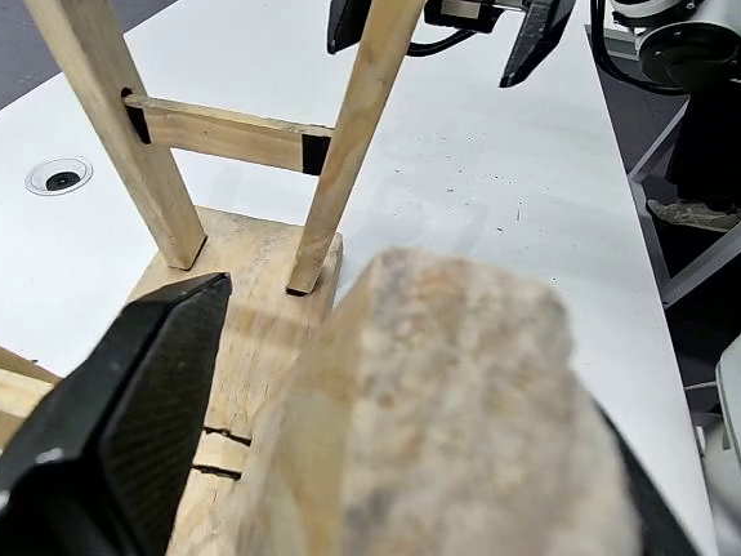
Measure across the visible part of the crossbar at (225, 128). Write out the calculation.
Physical size ≈ 2.4 cm
Edges: (221, 157), (229, 111)
Size in the image = √((229 − 221)² + (157 − 111)²) = 47 px
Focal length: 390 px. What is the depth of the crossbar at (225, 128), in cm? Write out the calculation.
Distance = focal length × physical size / size in the image = 390 × 2.4 / 47 = 19.9 cm
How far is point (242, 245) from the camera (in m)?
0.317
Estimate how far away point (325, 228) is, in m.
0.231
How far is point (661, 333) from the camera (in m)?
0.323
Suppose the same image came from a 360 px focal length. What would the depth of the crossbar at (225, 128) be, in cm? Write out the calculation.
Distance = focal length × physical size / size in the image = 360 × 2.4 / 47 = 18.4 cm
